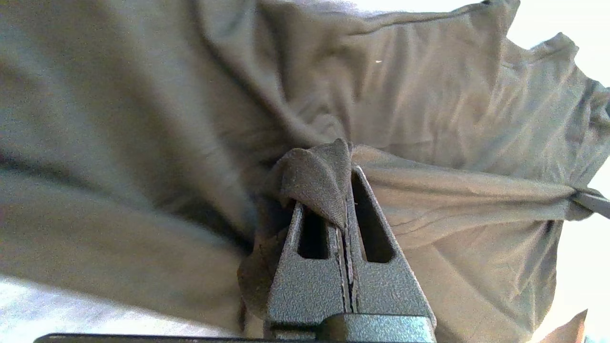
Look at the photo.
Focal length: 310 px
Input: Let me know the depth of the surface at (x=496, y=156). Use cm.
Output: 28.4
Input: Let me know the depth of the surface at (x=385, y=42). Use cm.
Output: 18.5
Input: Let me know the depth of the surface at (x=232, y=286). Use cm.
Output: 14.0
Input: Let me know the depth of the surface at (x=551, y=194). Use cm.
Output: 32.3
Input: Let me know the depth of the surface at (x=510, y=257). Use cm.
Output: 32.0
